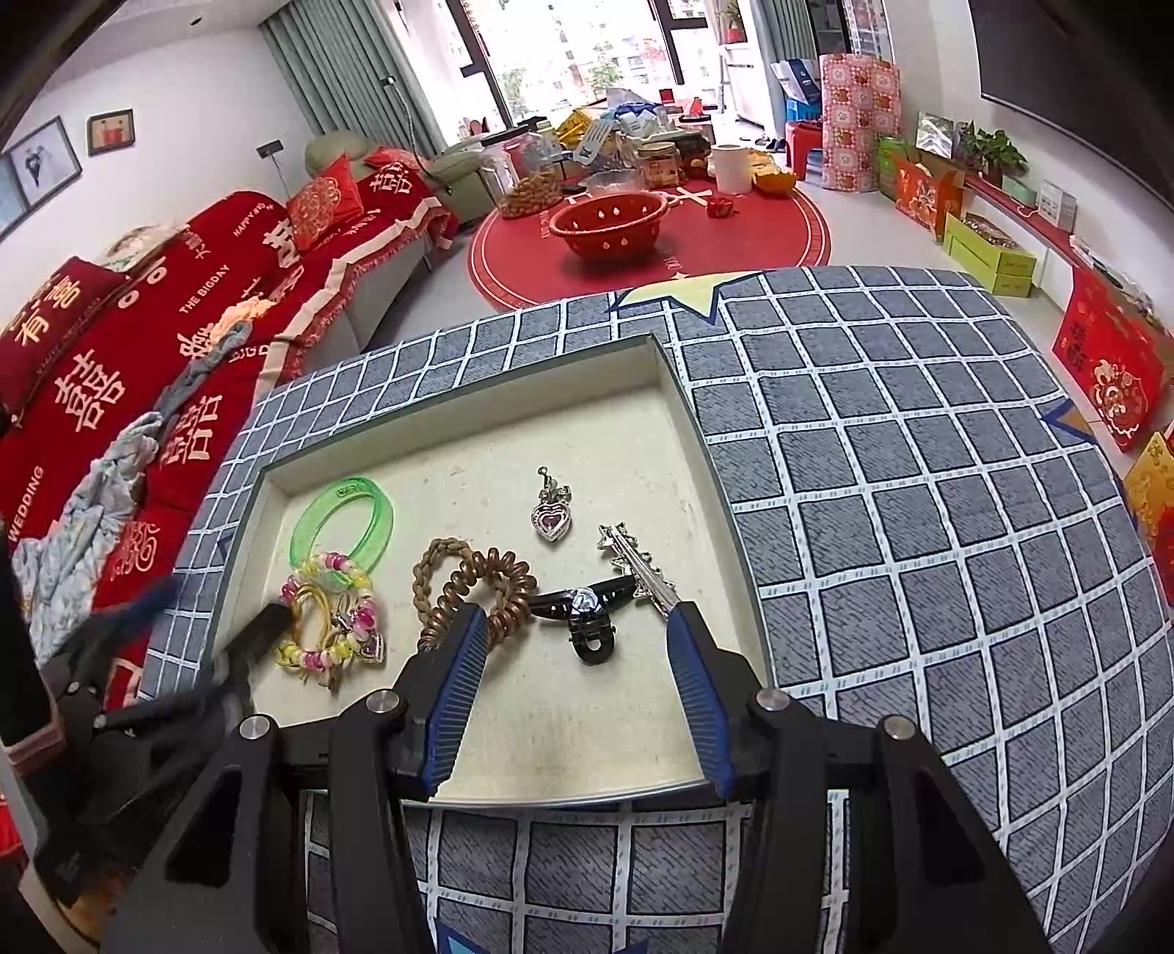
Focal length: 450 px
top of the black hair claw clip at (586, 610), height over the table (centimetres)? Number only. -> 2.0
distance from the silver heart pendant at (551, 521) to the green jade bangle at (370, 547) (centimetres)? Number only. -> 10.2
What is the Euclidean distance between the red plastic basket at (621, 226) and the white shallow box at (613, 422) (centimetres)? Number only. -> 42.2
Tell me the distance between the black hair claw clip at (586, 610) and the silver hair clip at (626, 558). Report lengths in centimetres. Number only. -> 3.2
